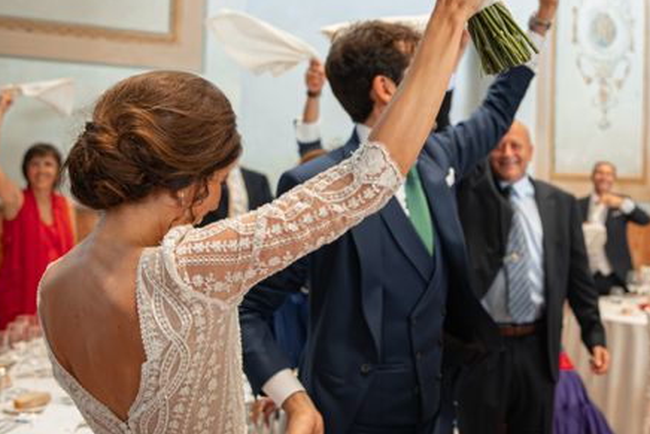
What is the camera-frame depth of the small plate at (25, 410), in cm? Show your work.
Edge pixels: (2, 410), (44, 410)
Real span across the line of sight ≈ 13.5 cm
Span in the image = 44 - 2 = 42 px
Focal length ≈ 770 px
Distance = focal length * real span / span in the image = 770 * 13.5 / 42 = 247.5 cm
